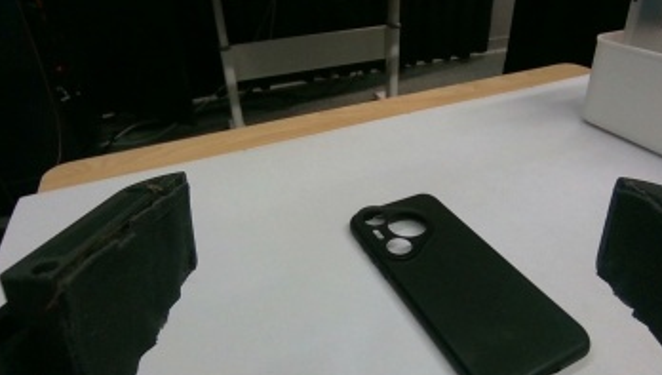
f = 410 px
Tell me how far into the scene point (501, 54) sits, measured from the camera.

107.2 in.

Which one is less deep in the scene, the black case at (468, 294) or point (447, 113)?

The black case at (468, 294).

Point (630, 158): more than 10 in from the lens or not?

Yes.

